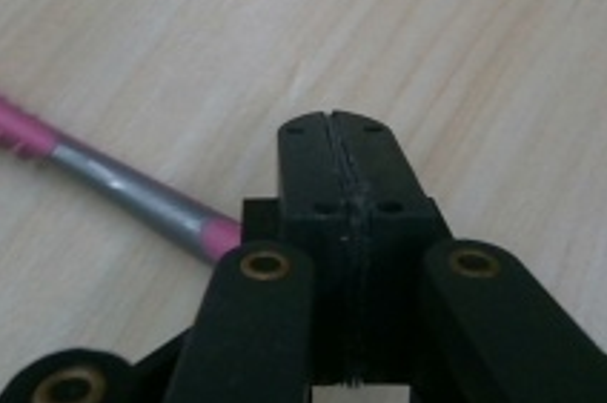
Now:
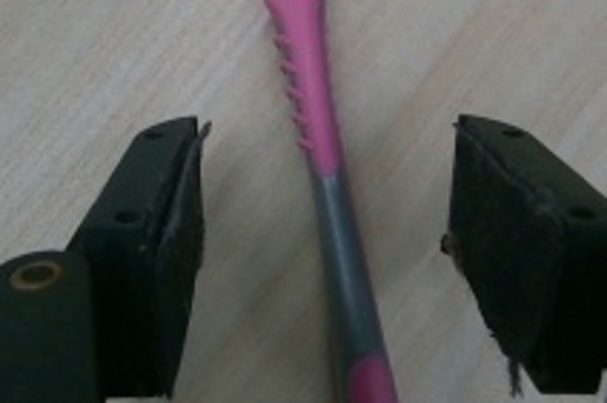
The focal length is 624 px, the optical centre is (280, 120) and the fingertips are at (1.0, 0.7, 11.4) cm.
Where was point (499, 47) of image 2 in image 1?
[184, 65]
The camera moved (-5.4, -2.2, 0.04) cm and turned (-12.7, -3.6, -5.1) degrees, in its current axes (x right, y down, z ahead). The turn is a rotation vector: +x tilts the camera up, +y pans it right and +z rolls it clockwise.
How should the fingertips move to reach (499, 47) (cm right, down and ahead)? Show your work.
Same point in image 1: (184, 65)
Lens distortion: small
Without the rotation = (184, 65) rotated by (12.7, 3.6, 5.1) degrees = (232, -86)
Disparity in x = 232 - 499 = -267 px
Pixels from centre = 232 - 280 = -48 px
Depth = (focal length * move right - pixels from centre * move ahead) / disparity = (624 * (-5.4) - (-48) * 0.04) / (-267) = (-3369.6 - (-1.92)) / (-267) = -3367.68 / (-267) = 12.6 cm
Right of the camera = (x - centre x) * depth / focal length = (499 - 280) * 12.6 / 624 = 4.4 cm
Down from the camera = (y - centre y) * depth / focal length = (47 - 120) * 12.6 / 624 = -1.5 cm
Offset = (right, down, depth) - fingertips = (4.4, -1.5, 12.6) - (1.0, 0.7, 11.4) = (3.4, -2.2, 1.2) cm
Between the fingers? no
